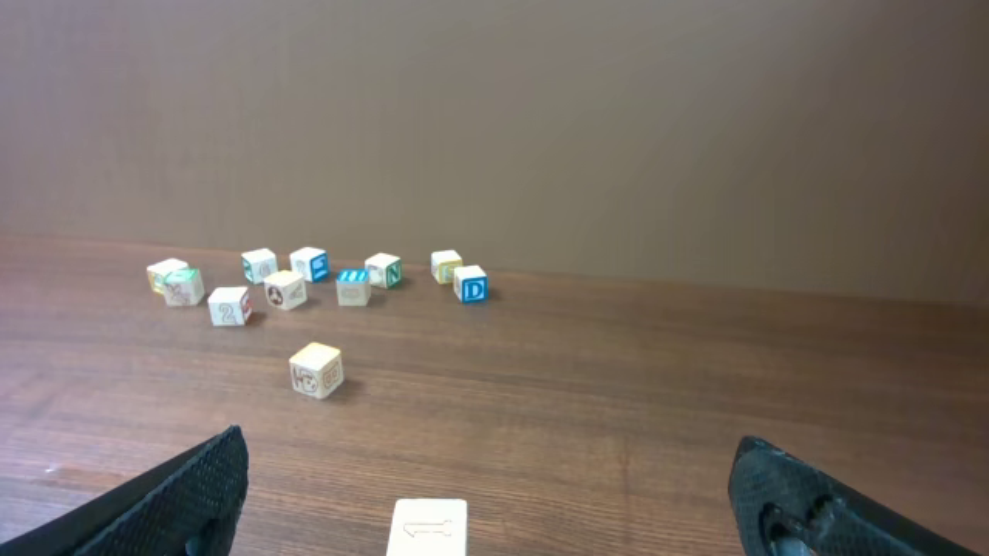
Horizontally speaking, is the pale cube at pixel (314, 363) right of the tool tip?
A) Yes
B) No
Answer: B
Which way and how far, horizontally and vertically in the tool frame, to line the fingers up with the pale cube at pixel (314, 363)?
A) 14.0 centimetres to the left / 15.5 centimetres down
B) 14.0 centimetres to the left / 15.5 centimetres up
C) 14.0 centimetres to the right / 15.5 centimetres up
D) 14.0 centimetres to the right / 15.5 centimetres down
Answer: A
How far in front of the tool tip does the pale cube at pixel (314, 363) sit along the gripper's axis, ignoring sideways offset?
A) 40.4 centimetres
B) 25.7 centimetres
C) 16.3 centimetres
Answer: B
